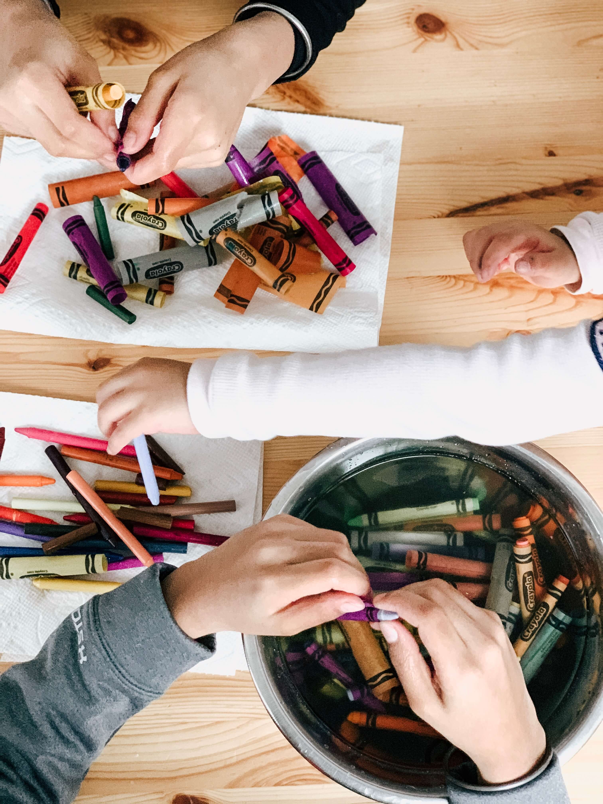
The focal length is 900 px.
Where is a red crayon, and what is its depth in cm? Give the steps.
Location: (178, 535)
Opposite edges: (132, 530), (227, 540)
Size in the image = √((227 − 132)² + (540 − 530)²) = 96 px
Physical size ≈ 6.6 cm
Depth = focal length × physical size ÷ size in the image = 900 × 6.6 ÷ 96 = 61.9 cm
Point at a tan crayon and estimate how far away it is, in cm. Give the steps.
Location: (115, 461)
Opposite edges: (60, 448), (181, 476)
Size in the image = √((181 − 60)² + (476 − 448)²) = 124 px
Physical size ≈ 8.6 cm
Depth = focal length × physical size ÷ size in the image = 900 × 8.6 ÷ 124 = 62.4 cm
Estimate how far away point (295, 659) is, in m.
0.597
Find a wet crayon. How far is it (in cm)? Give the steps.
Location: (415, 513)
Opposite edges: (347, 522), (478, 503)
Size in the image = √((478 − 347)² + (522 − 503)²) = 132 px
Physical size ≈ 9.1 cm
Depth = focal length × physical size ÷ size in the image = 900 × 9.1 ÷ 132 = 62.0 cm
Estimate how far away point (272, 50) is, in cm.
58.4
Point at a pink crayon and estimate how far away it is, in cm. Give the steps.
Location: (71, 440)
Opposite edges: (14, 429), (135, 453)
Size in the image = √((135 − 14)² + (453 − 429)²) = 123 px
Physical size ≈ 8.6 cm
Depth = focal length × physical size ÷ size in the image = 900 × 8.6 ÷ 123 = 62.9 cm
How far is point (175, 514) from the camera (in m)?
0.623
